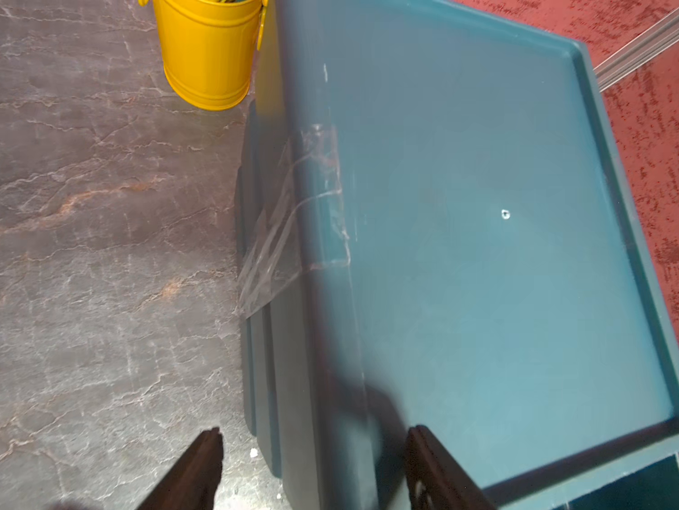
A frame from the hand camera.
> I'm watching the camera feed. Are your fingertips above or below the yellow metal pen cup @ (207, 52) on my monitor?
Below
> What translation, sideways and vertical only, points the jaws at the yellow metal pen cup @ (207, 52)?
Left by 94 millimetres, then up by 127 millimetres
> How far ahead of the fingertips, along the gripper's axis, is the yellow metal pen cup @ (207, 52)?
264 millimetres
